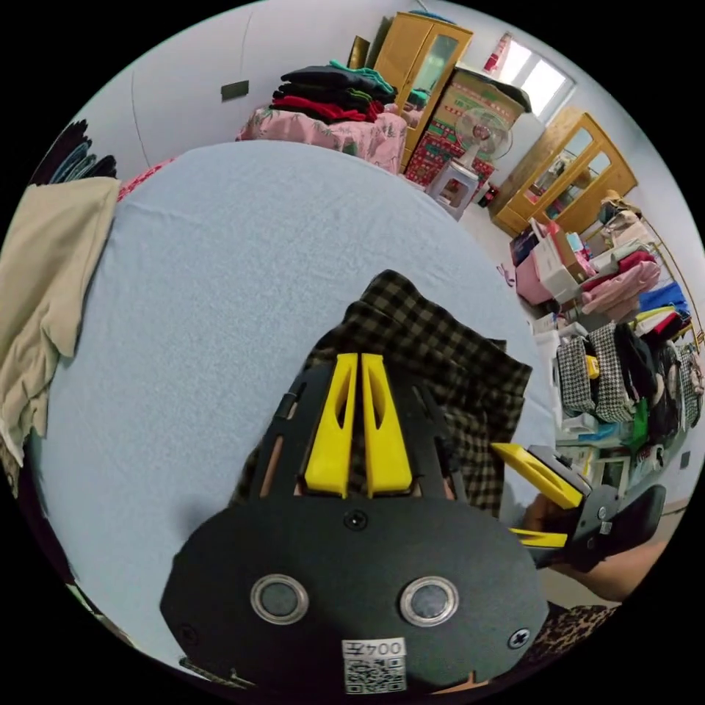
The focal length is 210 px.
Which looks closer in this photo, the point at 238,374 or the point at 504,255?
the point at 238,374

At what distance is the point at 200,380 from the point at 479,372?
0.297m

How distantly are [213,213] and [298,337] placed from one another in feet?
0.872

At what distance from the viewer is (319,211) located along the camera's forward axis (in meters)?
0.265

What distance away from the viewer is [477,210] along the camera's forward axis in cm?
211.9

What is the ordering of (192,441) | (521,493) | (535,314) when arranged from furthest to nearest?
(535,314), (521,493), (192,441)

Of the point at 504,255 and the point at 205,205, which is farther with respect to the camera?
the point at 504,255

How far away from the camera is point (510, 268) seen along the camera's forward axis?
6.128 ft

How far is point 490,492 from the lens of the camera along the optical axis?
0.181m

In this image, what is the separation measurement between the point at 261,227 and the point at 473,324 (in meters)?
0.328

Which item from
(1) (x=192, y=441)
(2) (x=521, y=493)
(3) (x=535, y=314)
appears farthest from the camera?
(3) (x=535, y=314)

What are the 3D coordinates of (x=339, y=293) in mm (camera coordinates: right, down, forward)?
(-19, -78, 234)

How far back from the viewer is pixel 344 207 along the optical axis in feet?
0.910

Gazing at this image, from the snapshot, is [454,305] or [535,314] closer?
[454,305]

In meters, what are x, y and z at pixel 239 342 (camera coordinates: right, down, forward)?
(-0.123, -0.018, 0.197)

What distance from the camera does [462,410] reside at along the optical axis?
0.669 feet

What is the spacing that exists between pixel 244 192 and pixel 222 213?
0.063 m

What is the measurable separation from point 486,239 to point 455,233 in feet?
7.938

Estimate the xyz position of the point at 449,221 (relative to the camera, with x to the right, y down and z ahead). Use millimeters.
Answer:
(175, -261, 316)

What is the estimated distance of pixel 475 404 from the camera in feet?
0.669

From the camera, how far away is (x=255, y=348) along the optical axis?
0.200 metres

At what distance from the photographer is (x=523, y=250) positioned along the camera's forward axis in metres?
1.769

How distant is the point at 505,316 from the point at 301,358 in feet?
1.047
